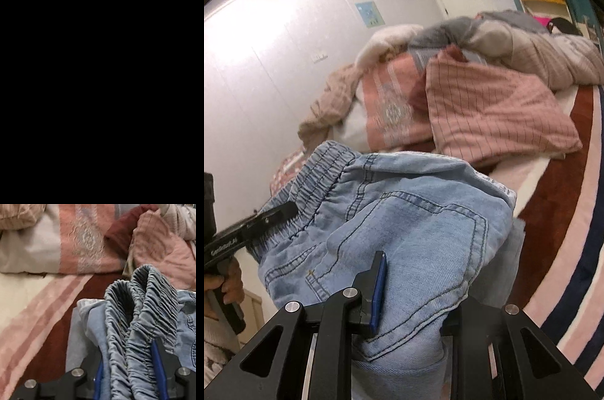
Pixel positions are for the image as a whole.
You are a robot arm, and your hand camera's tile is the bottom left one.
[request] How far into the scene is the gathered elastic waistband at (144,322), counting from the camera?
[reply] 4.3 in, roughly.
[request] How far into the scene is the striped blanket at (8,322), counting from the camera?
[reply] 9.4 in, roughly.
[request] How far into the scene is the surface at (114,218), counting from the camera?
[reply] 15.4 in, roughly.
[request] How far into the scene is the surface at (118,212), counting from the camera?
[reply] 15.4 in, roughly.
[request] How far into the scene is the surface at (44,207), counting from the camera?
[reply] 12.9 in, roughly.
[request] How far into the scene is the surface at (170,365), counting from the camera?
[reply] 3.1 in, roughly.
